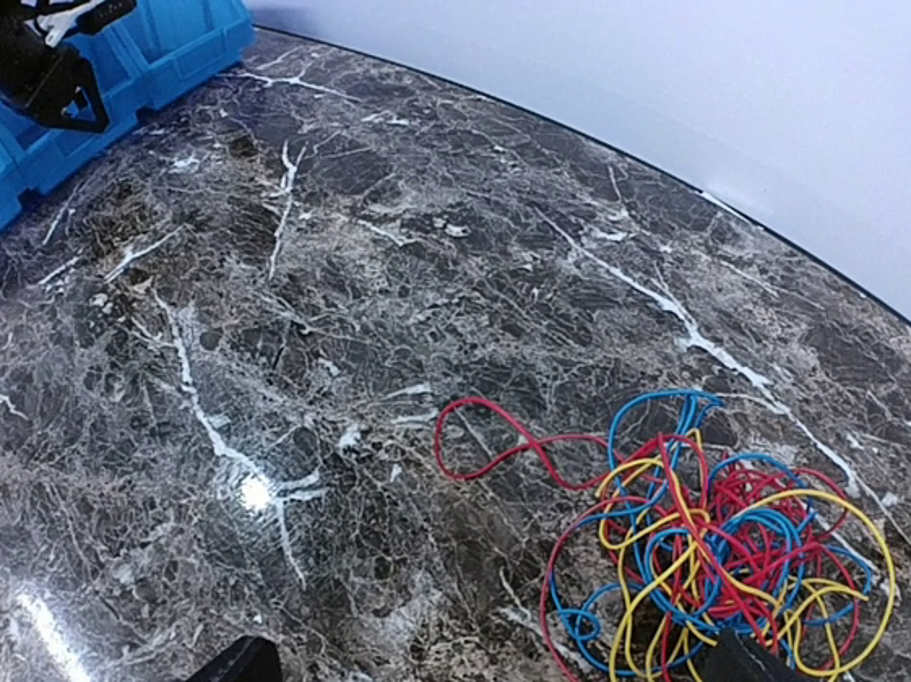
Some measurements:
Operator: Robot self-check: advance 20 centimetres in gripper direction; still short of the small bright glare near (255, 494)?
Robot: nope
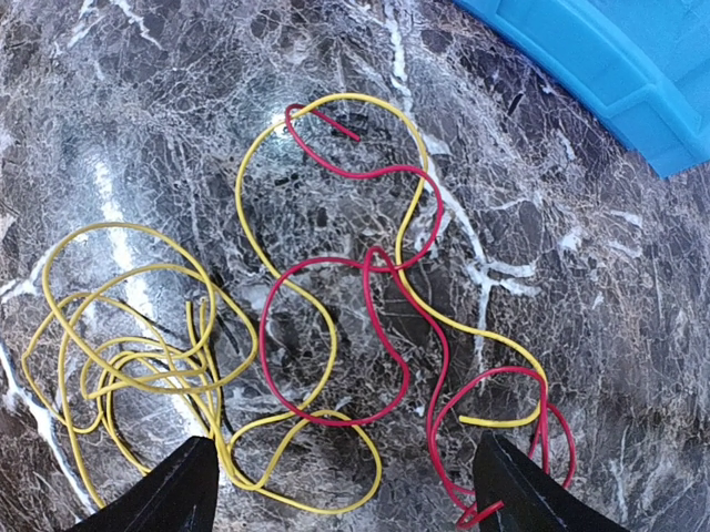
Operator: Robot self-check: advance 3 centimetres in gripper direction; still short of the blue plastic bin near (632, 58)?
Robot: yep
